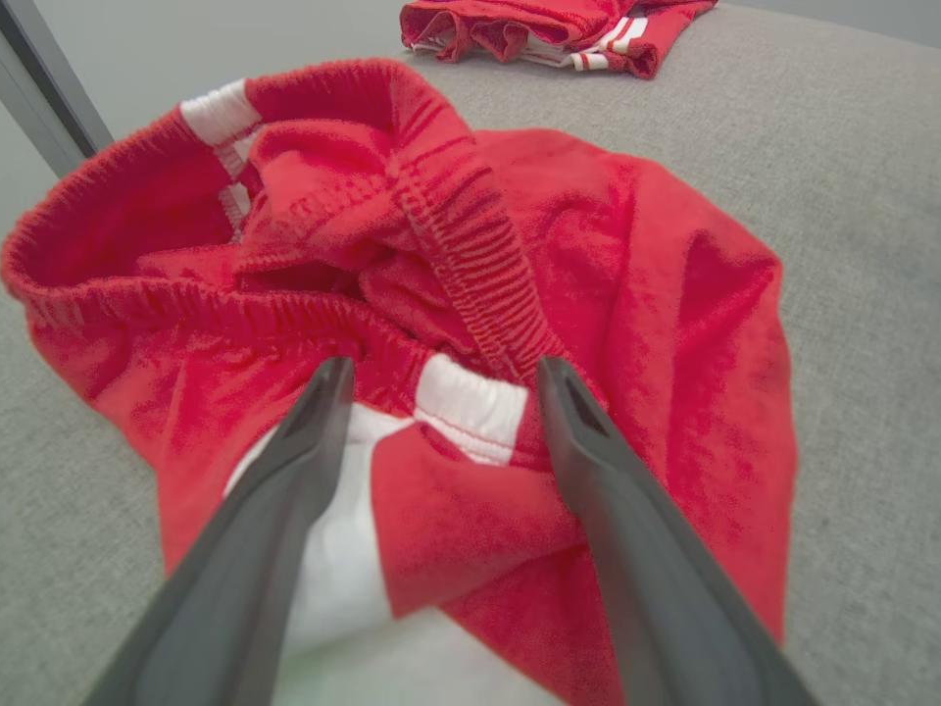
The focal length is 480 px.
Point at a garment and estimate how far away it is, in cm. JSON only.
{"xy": [593, 35], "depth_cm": 27.7}
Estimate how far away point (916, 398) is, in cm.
14.2
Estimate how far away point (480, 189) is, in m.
0.098
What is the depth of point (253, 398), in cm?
12.4
